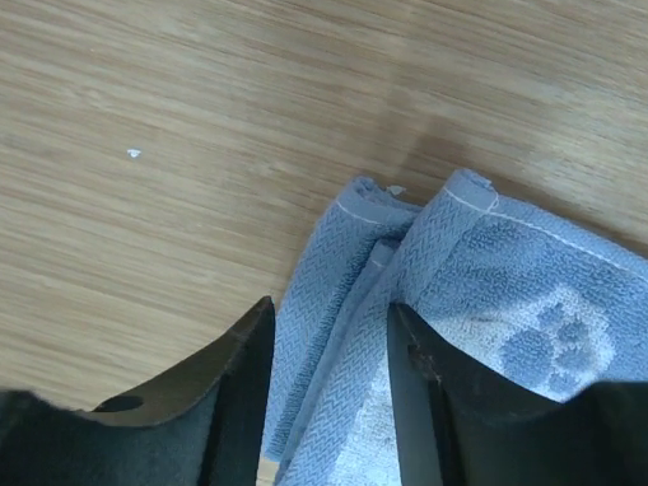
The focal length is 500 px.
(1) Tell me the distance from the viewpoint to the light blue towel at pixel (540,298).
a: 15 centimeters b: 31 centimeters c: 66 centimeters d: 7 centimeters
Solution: a
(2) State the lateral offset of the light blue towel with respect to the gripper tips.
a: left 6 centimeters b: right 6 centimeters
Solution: b
